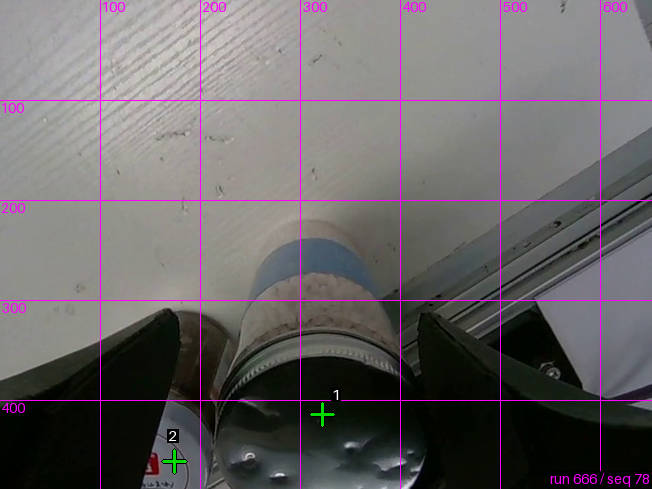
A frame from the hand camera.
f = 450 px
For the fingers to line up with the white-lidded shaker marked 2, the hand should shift 5.2 cm left.
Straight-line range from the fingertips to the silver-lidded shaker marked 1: 4.4 cm.
